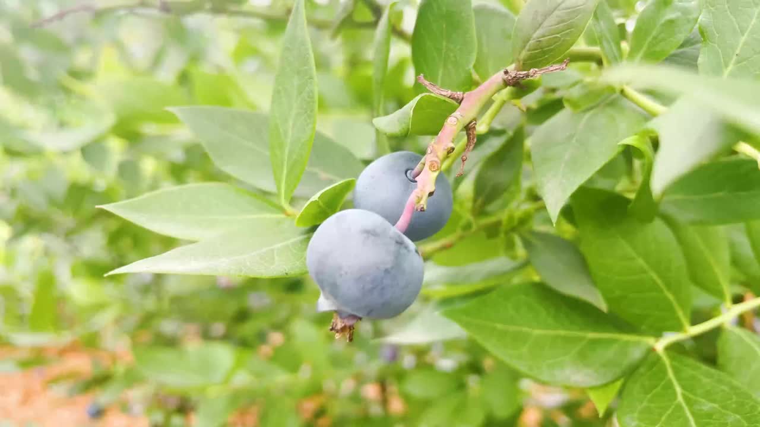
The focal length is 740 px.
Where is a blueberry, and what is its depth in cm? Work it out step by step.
Position in the image: (364, 265)
Endpoints: (314, 233), (414, 299)
Span in the image = sqrt((414 - 314)^2 + (299 - 233)^2) = 120 px
True span: about 1.5 cm
Distance = focal length * true span / span in the image = 740 * 1.5 / 120 = 9.2 cm
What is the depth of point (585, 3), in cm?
10.0
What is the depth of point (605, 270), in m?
0.123
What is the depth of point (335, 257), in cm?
8.9
